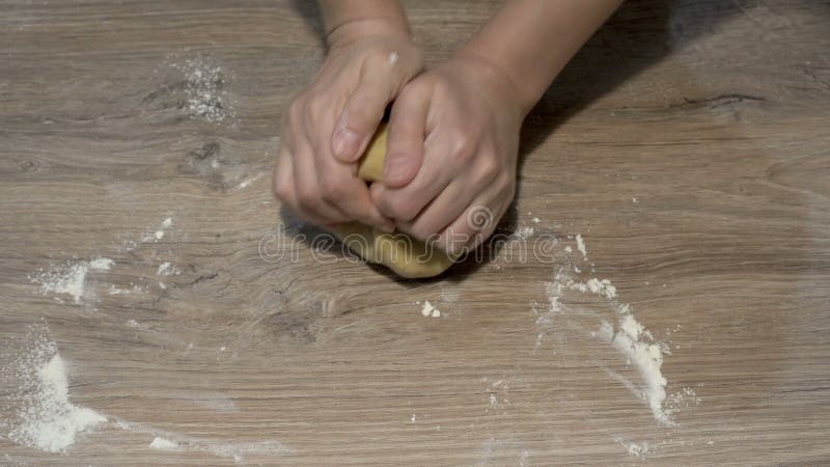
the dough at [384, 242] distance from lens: 565 millimeters
